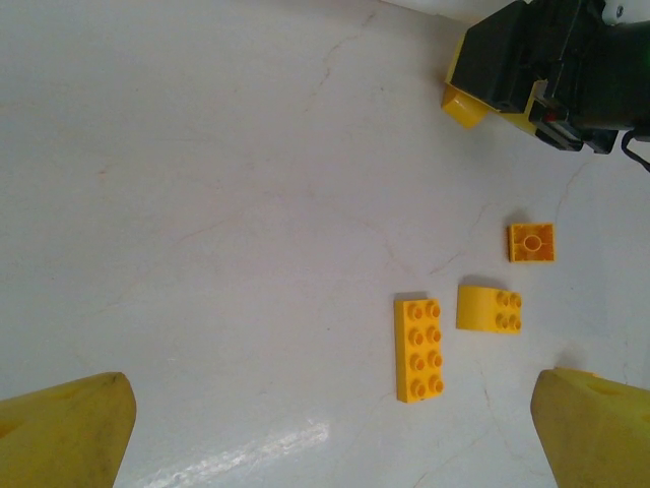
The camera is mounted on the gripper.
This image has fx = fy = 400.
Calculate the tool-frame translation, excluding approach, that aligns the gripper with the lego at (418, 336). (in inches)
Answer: right: 2.2 inches / down: 3.6 inches
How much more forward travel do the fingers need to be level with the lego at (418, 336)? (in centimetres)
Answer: 13.5 centimetres
